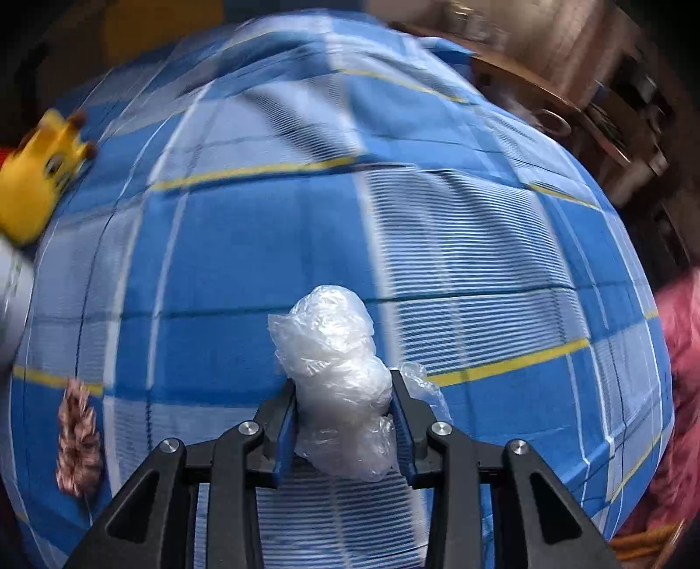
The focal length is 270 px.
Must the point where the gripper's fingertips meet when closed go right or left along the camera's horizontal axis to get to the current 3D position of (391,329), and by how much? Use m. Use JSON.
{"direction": "right", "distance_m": 0.025}

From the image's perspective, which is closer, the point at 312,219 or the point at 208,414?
the point at 208,414

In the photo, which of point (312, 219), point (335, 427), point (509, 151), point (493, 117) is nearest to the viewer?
point (335, 427)

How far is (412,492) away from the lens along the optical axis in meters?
0.111

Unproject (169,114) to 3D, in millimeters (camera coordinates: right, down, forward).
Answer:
(-218, -238, 216)

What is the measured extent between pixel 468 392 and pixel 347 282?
9.4 cm

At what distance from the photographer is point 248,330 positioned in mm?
137

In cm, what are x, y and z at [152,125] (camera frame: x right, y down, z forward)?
(-23.3, -22.0, 20.8)

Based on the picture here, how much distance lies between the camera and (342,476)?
0.092 m

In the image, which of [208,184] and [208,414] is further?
[208,184]

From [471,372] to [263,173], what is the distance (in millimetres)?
195

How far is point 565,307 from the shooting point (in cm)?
16.0

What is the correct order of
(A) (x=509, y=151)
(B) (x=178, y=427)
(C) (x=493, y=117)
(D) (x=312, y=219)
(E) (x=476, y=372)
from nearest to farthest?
(B) (x=178, y=427) < (E) (x=476, y=372) < (D) (x=312, y=219) < (A) (x=509, y=151) < (C) (x=493, y=117)

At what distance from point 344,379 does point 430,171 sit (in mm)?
182

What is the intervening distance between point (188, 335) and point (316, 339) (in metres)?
0.089

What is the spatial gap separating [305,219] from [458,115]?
0.794 feet

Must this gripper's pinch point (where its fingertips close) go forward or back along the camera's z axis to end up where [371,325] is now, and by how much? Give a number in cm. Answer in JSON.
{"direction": "back", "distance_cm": 2.4}

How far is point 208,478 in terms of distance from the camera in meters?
0.062

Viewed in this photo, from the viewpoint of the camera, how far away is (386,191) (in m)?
0.179

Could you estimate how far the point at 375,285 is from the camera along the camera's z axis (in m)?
0.153

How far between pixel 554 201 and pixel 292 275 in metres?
0.278

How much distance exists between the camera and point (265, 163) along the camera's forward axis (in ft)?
0.595

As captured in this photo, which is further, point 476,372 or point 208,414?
point 476,372

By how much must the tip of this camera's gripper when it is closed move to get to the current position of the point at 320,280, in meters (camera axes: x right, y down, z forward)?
(-0.015, -0.051, 0.022)

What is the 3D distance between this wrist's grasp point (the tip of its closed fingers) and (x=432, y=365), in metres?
0.048

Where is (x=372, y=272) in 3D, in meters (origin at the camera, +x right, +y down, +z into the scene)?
(0.017, -0.020, 0.156)

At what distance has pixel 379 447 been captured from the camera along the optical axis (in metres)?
0.087
